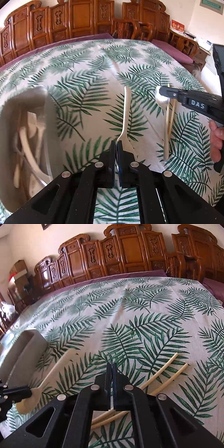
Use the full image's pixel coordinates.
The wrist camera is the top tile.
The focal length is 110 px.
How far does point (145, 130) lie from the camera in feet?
0.608

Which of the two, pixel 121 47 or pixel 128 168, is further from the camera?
pixel 121 47

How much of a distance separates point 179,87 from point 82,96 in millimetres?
286

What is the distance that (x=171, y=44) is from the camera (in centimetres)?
106.1

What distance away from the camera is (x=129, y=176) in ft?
0.223

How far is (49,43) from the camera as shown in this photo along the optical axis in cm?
81.8

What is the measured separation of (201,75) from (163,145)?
184.5 centimetres

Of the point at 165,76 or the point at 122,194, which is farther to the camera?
the point at 165,76

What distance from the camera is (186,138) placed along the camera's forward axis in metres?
0.178

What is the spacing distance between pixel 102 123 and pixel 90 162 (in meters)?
0.071

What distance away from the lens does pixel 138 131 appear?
18.3 centimetres

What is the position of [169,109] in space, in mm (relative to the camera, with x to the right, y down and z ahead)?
(133, -7, 220)

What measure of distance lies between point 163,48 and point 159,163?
3.298ft

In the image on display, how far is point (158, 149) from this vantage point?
6.47 inches

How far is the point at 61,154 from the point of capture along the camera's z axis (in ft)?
0.479

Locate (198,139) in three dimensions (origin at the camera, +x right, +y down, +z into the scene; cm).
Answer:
(19.9, 6.2, 17.6)

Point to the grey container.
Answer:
(27, 138)
